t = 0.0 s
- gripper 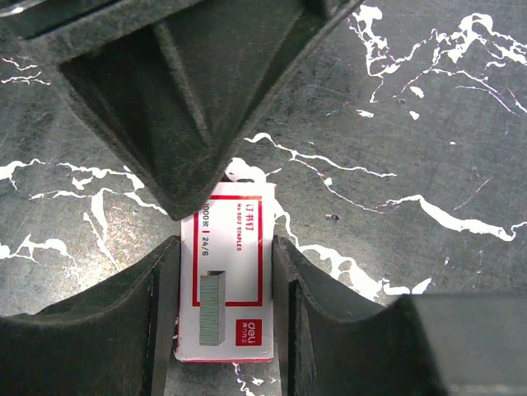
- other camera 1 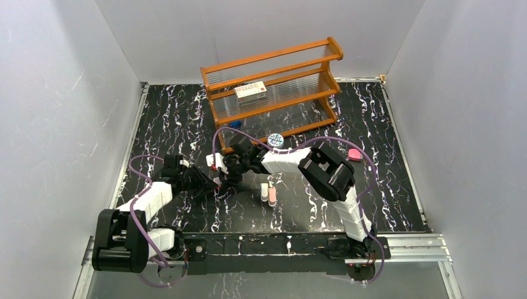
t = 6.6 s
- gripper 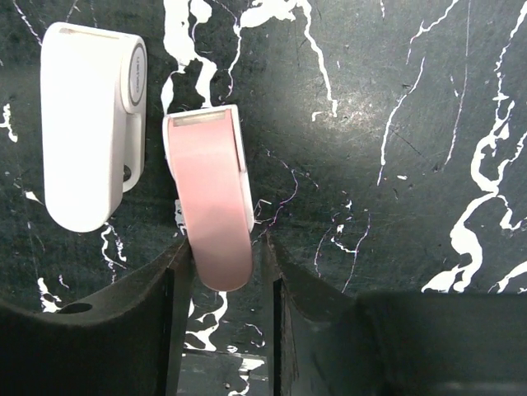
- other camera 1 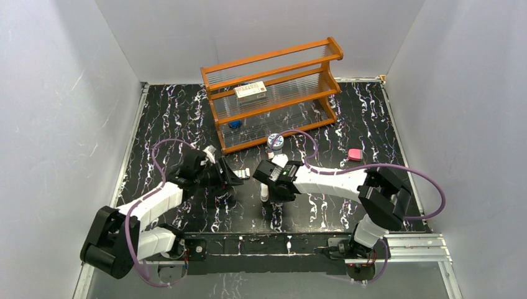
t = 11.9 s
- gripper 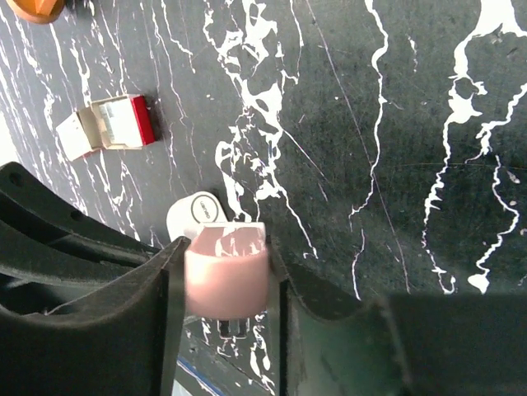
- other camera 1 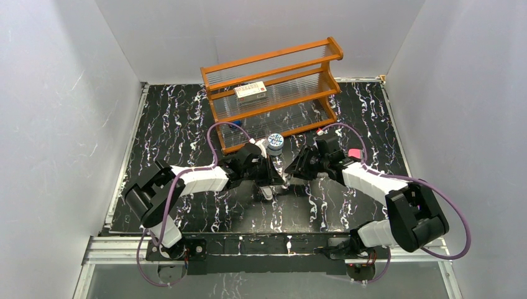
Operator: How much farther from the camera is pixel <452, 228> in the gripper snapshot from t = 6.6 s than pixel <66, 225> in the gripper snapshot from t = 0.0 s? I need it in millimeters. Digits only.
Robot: 31
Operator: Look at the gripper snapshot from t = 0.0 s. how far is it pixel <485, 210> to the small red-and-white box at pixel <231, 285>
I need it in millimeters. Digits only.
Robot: 125
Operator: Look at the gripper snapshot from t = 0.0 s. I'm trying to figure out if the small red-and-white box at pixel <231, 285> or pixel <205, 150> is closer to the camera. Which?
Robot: pixel <205, 150>
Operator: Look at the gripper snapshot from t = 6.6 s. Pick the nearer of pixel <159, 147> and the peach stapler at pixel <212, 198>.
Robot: peach stapler at pixel <212, 198>
